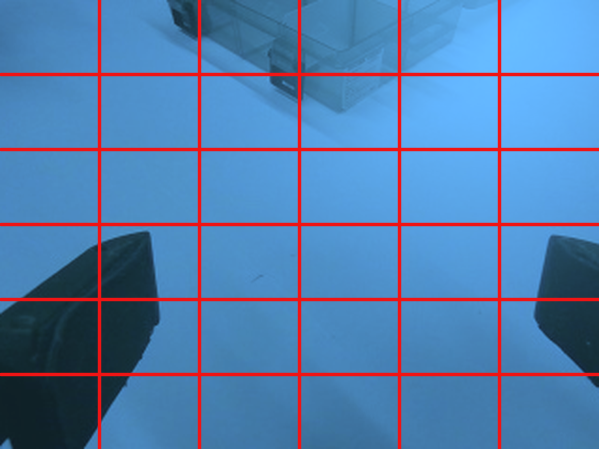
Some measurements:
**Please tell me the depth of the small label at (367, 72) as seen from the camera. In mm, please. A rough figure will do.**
The z-distance from the camera to the small label at (367, 72) is 242 mm.

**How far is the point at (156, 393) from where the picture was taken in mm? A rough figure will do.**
In camera coordinates, the point at (156, 393) has a depth of 151 mm.

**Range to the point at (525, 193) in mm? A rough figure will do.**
The camera's distance to the point at (525, 193) comes out to 204 mm.

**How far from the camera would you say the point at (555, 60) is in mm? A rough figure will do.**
Along the camera's viewing axis, the point at (555, 60) is 280 mm out.

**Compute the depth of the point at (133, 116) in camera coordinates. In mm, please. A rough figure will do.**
The z-distance from the camera to the point at (133, 116) is 256 mm.

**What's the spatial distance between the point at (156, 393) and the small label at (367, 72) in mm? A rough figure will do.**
The actual distance between the point at (156, 393) and the small label at (367, 72) is close to 202 mm.

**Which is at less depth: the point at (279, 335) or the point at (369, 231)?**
Between the point at (279, 335) and the point at (369, 231), the one closer to the camera is the point at (279, 335).

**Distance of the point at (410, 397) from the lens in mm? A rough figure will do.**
The point at (410, 397) lies at roughly 146 mm from the camera.

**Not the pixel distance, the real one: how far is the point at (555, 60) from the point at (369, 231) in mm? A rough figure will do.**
The segment joining the point at (555, 60) and the point at (369, 231) has a length of 208 mm.

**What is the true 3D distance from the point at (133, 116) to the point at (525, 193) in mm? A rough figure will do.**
From the point at (133, 116) to the point at (525, 193) it is 230 mm.

